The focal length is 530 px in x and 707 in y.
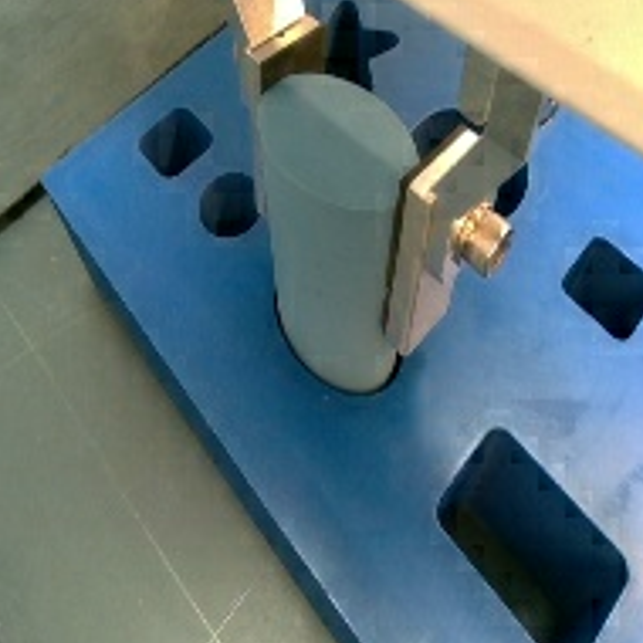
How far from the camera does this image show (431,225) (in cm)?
10.8

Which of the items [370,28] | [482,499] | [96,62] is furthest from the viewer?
[96,62]

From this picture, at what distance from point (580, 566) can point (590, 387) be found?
0.038 m

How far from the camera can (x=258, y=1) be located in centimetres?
12.7

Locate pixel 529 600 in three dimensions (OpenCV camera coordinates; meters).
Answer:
(0.067, 0.067, 0.168)

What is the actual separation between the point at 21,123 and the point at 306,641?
0.217 meters

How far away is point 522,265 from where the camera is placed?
0.170 m

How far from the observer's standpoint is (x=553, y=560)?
6.12 inches

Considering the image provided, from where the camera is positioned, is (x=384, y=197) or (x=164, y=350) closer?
(x=384, y=197)

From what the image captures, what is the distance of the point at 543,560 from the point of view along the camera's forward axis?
0.159m

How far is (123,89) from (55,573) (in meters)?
0.181

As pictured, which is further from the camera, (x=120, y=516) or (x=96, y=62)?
(x=96, y=62)

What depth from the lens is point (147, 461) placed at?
0.198 m

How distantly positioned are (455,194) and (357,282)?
0.028m

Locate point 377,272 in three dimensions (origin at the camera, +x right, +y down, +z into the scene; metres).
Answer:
(0.013, -0.008, 0.123)

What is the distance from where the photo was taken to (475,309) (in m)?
0.163

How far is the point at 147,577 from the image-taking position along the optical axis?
18.1cm

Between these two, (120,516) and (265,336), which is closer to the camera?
(265,336)

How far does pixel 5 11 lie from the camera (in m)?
0.243

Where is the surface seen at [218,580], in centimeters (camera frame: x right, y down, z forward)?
(-3.6, 6.7, 17.9)

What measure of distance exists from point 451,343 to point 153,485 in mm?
115

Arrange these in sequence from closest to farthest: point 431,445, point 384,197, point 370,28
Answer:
1. point 384,197
2. point 431,445
3. point 370,28

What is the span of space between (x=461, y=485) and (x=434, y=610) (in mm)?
35
